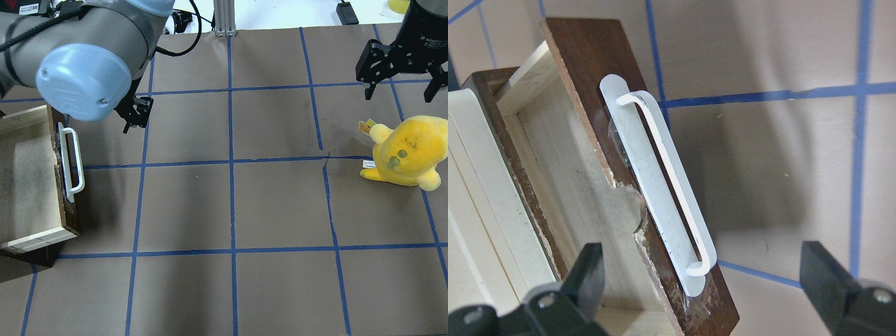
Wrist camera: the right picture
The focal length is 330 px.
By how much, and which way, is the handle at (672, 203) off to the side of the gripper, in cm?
left by 1.8
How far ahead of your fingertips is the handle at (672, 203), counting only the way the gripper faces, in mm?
109
